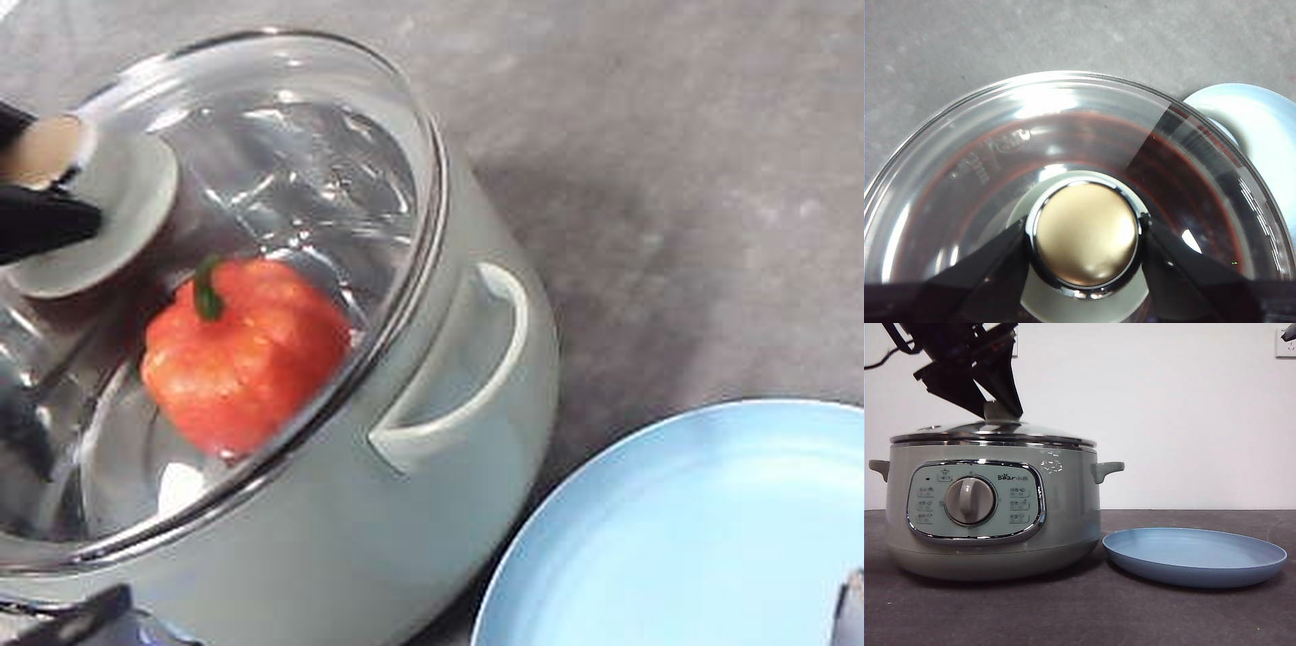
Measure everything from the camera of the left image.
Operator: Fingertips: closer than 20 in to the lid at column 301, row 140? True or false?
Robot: true
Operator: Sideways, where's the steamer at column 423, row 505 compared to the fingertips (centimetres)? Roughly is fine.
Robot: Approximately 2 cm left.
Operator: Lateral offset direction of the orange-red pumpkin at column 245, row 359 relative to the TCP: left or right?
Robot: The orange-red pumpkin at column 245, row 359? left.
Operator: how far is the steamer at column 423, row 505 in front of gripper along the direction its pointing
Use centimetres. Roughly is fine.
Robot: Roughly 21 cm.
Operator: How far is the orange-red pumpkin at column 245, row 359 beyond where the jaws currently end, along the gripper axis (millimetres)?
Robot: The orange-red pumpkin at column 245, row 359: 268 mm.
